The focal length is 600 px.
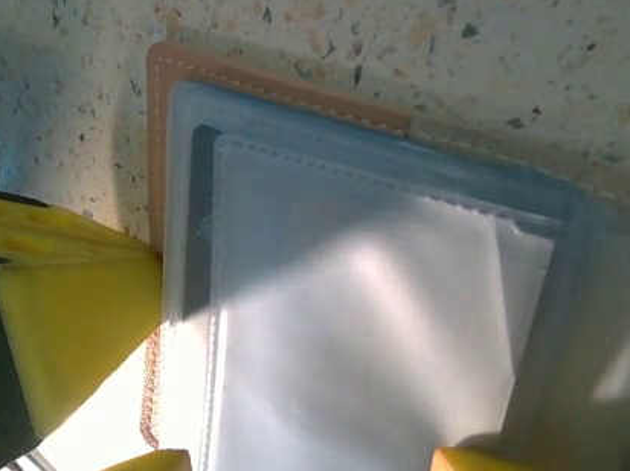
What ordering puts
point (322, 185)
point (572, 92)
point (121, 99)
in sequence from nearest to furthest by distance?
point (572, 92) < point (322, 185) < point (121, 99)

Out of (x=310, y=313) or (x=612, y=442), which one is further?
(x=310, y=313)

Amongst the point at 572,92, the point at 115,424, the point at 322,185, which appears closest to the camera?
the point at 572,92

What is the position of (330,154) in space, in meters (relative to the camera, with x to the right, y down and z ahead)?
(0.002, -0.013, 0.098)

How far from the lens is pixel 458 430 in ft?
0.315

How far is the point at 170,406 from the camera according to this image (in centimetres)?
14.4

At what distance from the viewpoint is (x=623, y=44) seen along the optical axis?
74mm

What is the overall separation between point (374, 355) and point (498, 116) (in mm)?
44

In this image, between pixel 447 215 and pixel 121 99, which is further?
pixel 121 99

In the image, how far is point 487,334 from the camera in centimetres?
8.9

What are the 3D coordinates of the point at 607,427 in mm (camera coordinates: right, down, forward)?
(41, 27, 83)

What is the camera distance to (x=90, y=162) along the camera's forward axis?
5.80 inches

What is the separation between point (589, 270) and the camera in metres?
0.080

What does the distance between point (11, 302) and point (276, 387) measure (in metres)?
0.052

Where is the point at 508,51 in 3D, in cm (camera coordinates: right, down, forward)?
(2.6, -2.5, 8.2)

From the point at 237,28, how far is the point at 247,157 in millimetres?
23

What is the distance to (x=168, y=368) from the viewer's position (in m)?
0.139

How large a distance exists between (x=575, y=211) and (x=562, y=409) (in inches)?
1.16

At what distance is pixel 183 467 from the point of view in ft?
0.278

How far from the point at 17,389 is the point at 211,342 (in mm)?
38

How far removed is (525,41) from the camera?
80 mm

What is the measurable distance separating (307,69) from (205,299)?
0.052m
